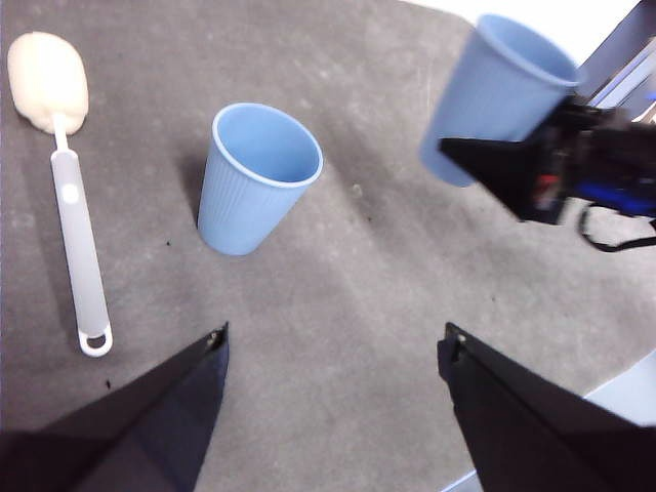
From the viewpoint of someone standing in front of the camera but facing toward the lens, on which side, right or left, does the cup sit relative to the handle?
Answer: left
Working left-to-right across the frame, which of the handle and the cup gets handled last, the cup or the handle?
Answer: the cup
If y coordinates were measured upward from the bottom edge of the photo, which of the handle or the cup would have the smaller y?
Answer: the handle
